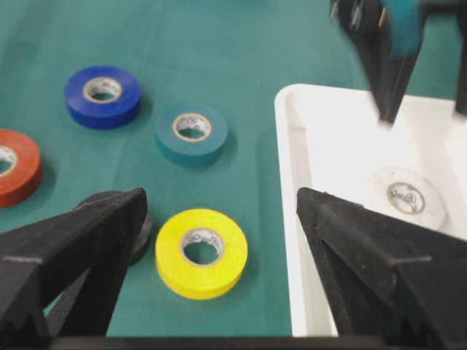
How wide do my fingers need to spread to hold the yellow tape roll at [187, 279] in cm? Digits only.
7.3
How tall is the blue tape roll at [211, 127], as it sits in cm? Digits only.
1.8
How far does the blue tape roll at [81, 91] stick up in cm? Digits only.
1.8
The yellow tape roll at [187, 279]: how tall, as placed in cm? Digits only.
1.8
